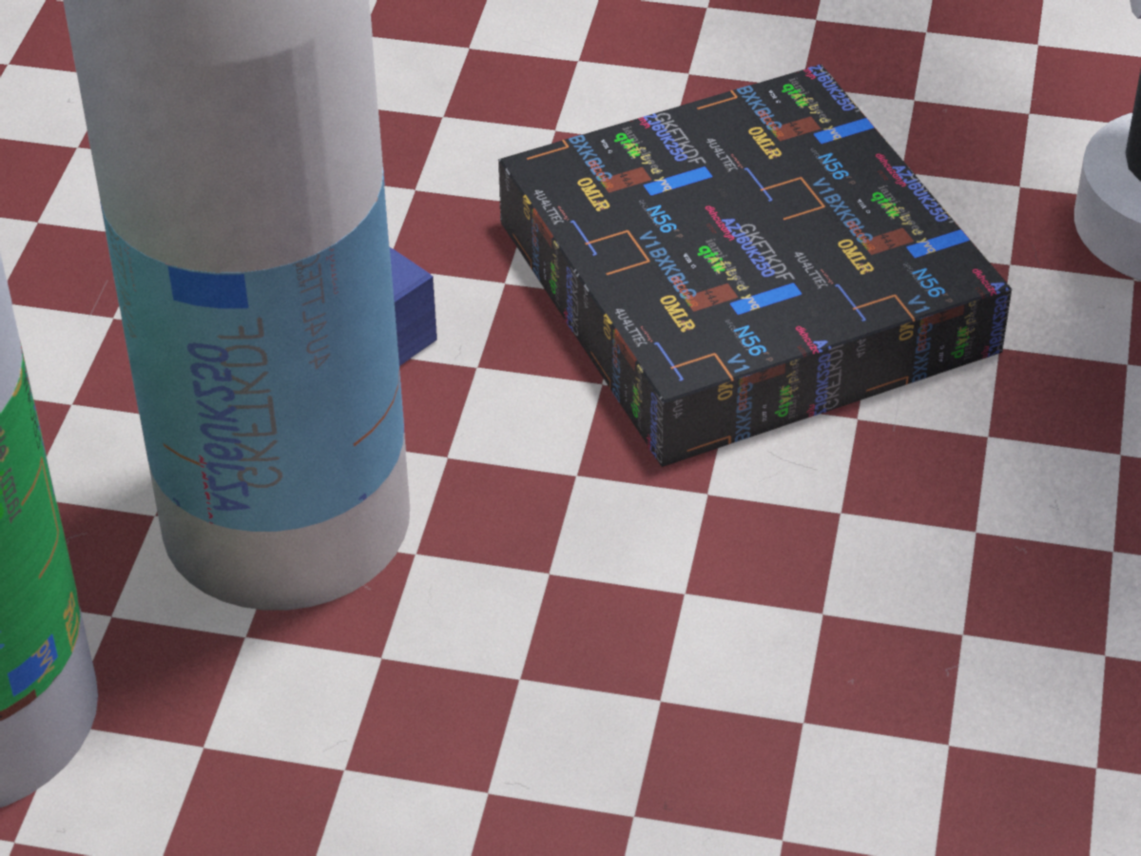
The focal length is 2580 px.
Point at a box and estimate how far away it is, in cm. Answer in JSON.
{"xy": [749, 262], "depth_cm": 95.3}
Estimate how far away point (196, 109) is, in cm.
72.7
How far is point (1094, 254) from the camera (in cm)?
99.8
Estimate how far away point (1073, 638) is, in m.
0.869
